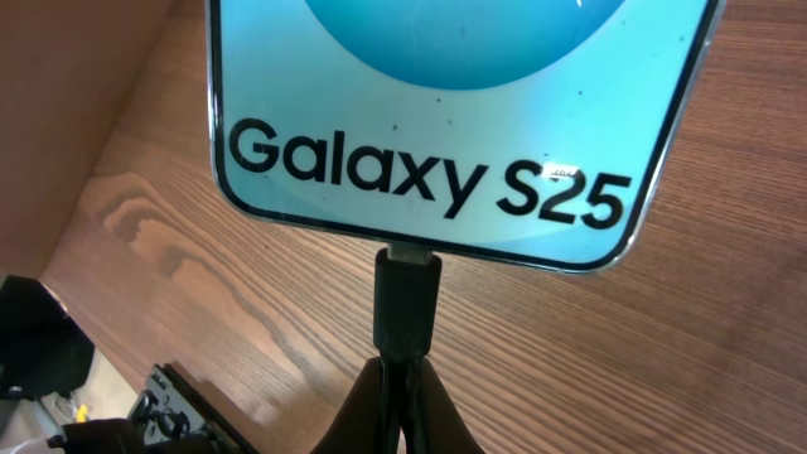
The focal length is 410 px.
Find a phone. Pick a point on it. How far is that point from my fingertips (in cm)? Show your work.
Where the fingertips would meet: pixel (398, 376), depth ~ 9.5 cm
Phone: pixel (452, 126), depth ~ 5.7 cm
Ahead = object depth - fingertip depth = 5.7 - 9.5 = -3.8 cm
Right of the fingertips ~ 0.8 cm
Down from the fingertips ~ -4.9 cm
Total distance = sqrt(ahead**2 + right**2 + down**2) = sqrt((-3.8)**2 + 0.8**2 + (-4.9)**2) = 6.3 cm
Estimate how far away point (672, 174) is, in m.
0.302
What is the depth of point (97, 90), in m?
0.670
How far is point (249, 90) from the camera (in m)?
0.061
